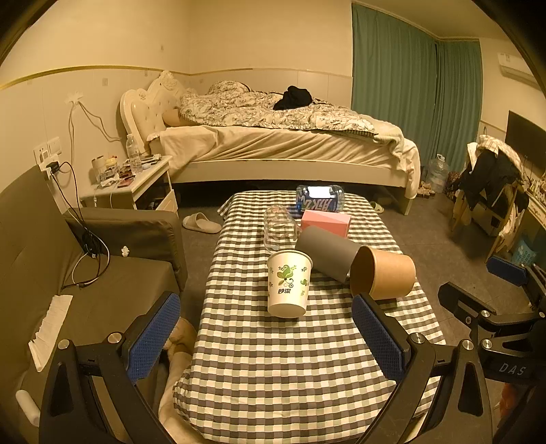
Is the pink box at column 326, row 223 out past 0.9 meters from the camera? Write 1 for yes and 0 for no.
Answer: 0
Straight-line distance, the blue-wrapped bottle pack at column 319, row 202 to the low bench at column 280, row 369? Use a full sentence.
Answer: Measured in 3D, the distance from the blue-wrapped bottle pack at column 319, row 202 to the low bench at column 280, row 369 is 0.366 meters.
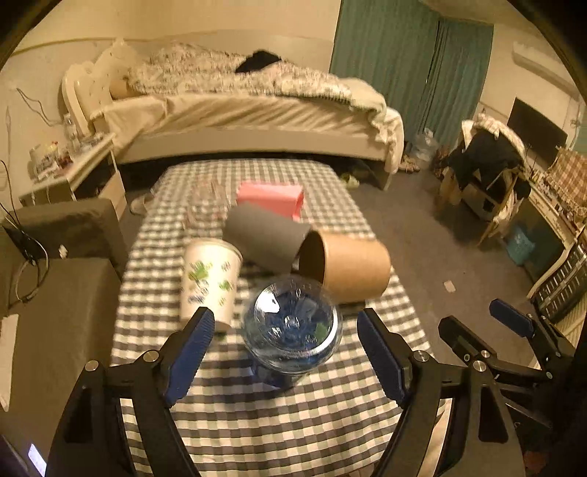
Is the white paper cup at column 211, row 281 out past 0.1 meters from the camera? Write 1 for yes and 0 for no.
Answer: 1
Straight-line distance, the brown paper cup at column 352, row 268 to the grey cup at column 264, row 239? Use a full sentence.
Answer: Measured in 3D, the distance from the brown paper cup at column 352, row 268 to the grey cup at column 264, row 239 is 0.104 meters.
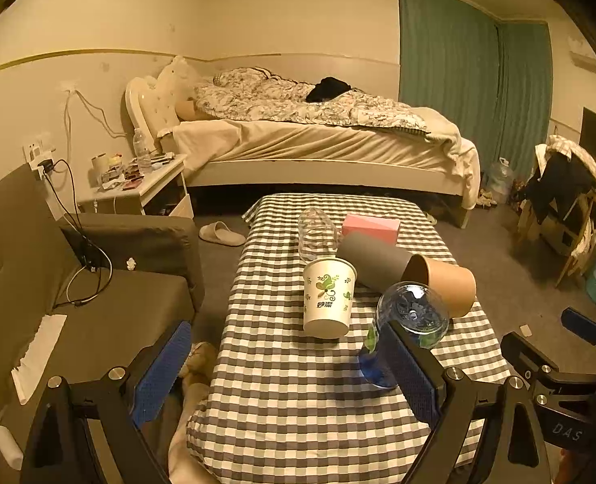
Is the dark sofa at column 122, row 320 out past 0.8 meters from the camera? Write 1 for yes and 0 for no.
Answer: 0
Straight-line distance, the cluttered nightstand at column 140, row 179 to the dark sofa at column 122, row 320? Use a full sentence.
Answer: Measured in 3D, the distance from the cluttered nightstand at column 140, row 179 to the dark sofa at column 122, row 320 is 0.627 meters.
